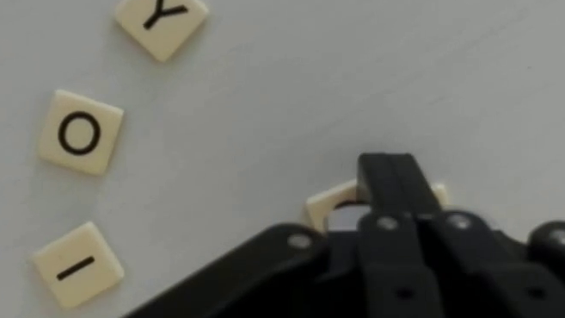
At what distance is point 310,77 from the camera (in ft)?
0.566

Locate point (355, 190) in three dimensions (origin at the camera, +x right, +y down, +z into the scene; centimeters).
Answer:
(2.1, 0.9, 18.0)

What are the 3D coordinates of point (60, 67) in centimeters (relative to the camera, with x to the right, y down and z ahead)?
(-5.9, -2.4, 16.6)

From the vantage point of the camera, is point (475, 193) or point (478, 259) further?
point (475, 193)

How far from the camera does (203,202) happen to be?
0.176 metres

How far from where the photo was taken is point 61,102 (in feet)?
0.537

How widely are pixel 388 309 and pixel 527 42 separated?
0.112 m

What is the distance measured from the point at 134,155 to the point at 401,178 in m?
0.072

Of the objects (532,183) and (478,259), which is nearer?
(478,259)

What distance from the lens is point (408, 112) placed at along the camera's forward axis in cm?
17.7

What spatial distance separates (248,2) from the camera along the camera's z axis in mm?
167

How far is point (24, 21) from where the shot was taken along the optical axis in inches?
6.40

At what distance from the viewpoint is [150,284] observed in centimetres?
18.0

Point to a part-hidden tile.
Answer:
(329,202)

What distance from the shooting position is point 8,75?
0.540 feet

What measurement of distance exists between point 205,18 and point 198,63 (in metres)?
0.012
